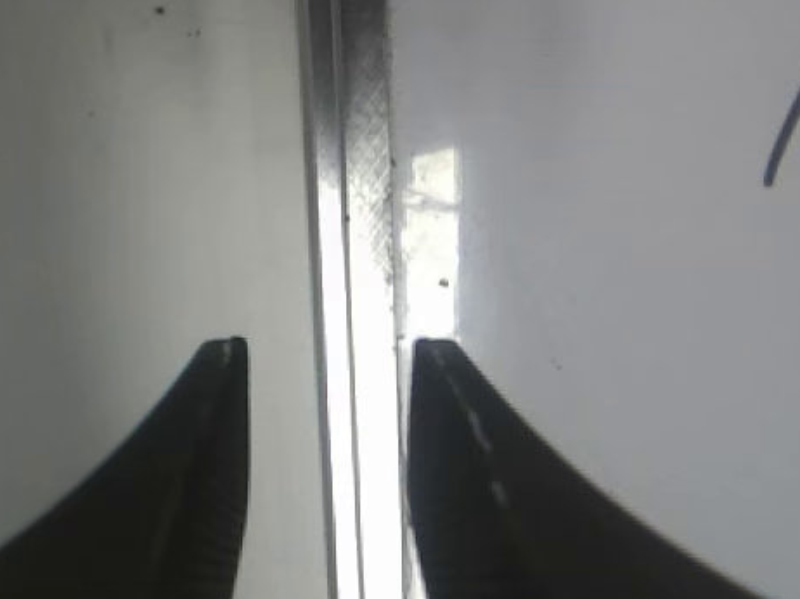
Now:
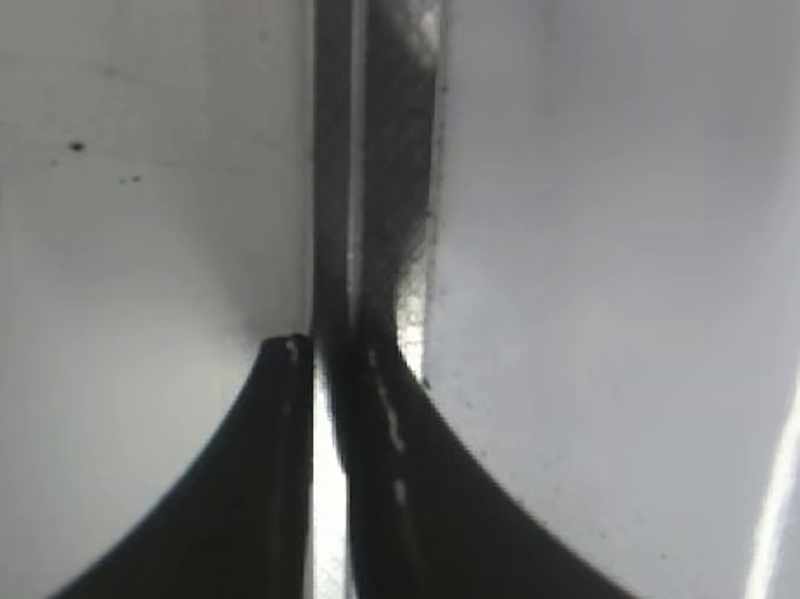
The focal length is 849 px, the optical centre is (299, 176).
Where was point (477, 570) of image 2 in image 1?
on the gripper
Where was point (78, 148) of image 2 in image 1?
[160, 11]
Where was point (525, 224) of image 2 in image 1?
[448, 54]
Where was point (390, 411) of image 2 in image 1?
on the gripper
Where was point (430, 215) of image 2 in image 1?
[384, 49]
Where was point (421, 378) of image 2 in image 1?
[386, 170]
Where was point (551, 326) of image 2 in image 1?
[472, 129]
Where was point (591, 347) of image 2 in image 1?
[501, 145]
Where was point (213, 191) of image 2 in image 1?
[243, 39]
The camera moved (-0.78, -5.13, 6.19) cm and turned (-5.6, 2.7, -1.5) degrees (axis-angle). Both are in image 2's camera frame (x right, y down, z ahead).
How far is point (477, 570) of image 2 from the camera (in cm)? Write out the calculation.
Match in image 1: it moves with the camera, so can't triangulate
Estimated depth ~ 6.8 cm
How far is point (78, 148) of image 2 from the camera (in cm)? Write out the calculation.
Match in image 1: (160, 11)
Lens distortion: small
Without the rotation = (160, 11) rotated by (5.6, -2.7, 1.5) degrees = (120, -83)
Parallax in y = -83 - 148 = -231 px
Pixels from centre = -83 - 176 = -259 px
Depth = (focal length * move down - pixels from centre * move ahead) / parallax = (849 * (-5.13) - (-259) * 6.19) / (-231) = (-4355.37 - (-1603.21)) / (-231) = -2752.16 / (-231) = 11.9 cm
